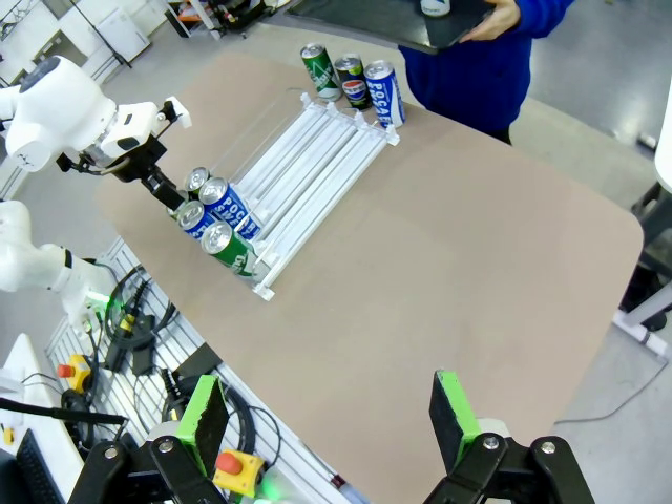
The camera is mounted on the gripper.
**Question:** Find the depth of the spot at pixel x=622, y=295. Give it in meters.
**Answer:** 0.459 m

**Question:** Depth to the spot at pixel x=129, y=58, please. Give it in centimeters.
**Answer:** 314.4 cm

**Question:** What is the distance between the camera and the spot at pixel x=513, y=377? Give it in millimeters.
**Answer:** 472 mm

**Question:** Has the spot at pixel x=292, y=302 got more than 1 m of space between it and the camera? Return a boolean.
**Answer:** false

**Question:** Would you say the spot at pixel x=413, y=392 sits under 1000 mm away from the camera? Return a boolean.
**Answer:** true

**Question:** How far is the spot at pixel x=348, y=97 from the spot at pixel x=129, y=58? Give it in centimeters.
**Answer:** 370.9 cm

